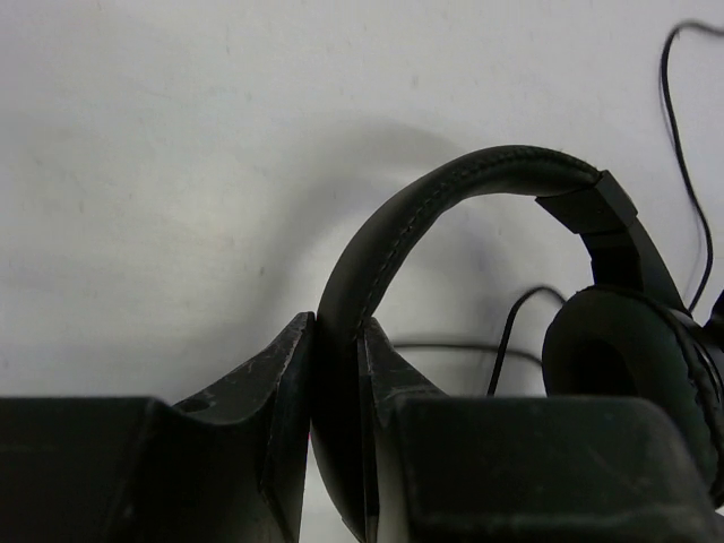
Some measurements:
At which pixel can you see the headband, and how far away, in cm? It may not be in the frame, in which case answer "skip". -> x=453, y=187, 14 cm
